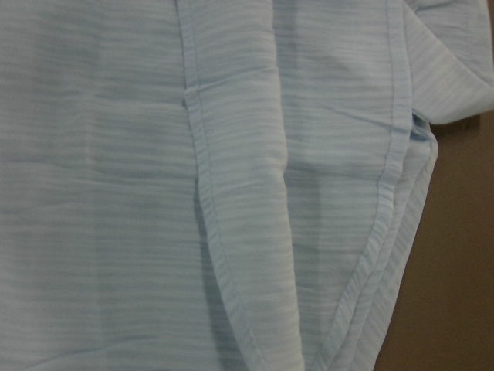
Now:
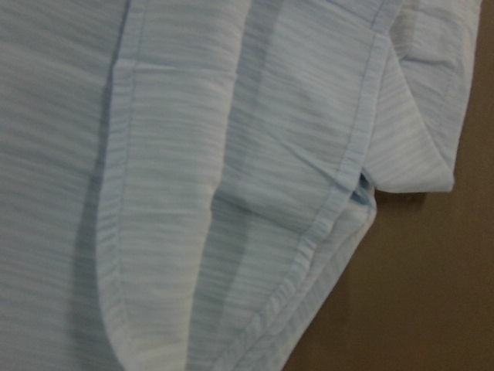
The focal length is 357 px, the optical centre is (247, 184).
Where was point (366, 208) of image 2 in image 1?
[427, 142]
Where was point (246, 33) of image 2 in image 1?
[278, 35]
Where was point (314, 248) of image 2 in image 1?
[393, 189]
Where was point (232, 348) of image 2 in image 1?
[350, 289]
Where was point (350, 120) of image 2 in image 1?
[389, 75]
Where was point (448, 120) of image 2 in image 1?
[476, 47]
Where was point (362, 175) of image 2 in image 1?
[414, 115]
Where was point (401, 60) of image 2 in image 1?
[417, 11]
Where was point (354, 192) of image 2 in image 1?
[412, 132]
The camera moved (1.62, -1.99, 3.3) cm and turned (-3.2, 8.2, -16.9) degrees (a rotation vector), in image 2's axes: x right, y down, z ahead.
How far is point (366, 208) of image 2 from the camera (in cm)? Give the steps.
Same point in image 1: (427, 142)
Lens distortion: small
Without the rotation = (427, 142) rotated by (3.2, -8.2, 16.9) degrees = (375, 169)
Disparity in y = 169 - 208 = -39 px
Pixels from centre = 169 - 184 = -15 px
Depth = (focal length * move down - pixels from centre * move ahead) / disparity = (357 * (-1.99) - (-15) * 3.3) / (-39) = (-710.43 - (-49.5)) / (-39) = -660.93 / (-39) = 16.9 cm
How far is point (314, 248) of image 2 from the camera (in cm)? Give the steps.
Same point in image 1: (393, 189)
Lens distortion: small
Without the rotation = (393, 189) rotated by (3.2, -8.2, 16.9) degrees = (332, 203)
Disparity in y = 203 - 248 = -45 px
Pixels from centre = 203 - 184 = 19 px
Depth = (focal length * move down - pixels from centre * move ahead) / disparity = (357 * (-1.99) - 19 * 3.3) / (-45) = (-710.43 - 62.7) / (-45) = -773.13 / (-45) = 17.2 cm
